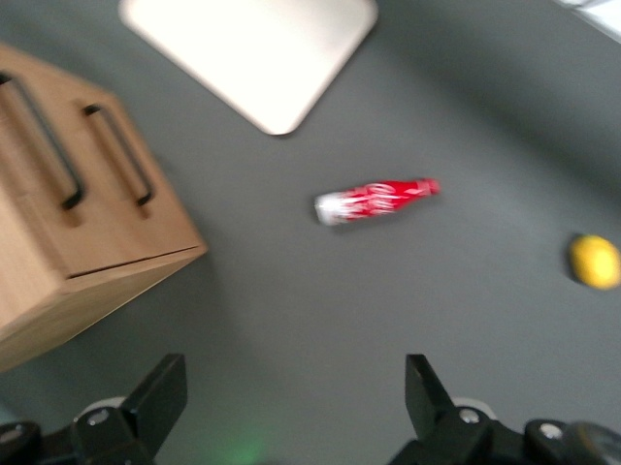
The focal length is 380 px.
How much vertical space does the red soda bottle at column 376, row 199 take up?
4.4 centimeters
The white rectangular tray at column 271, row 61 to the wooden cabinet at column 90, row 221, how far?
39.3 centimeters
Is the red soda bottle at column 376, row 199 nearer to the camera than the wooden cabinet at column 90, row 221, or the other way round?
The wooden cabinet
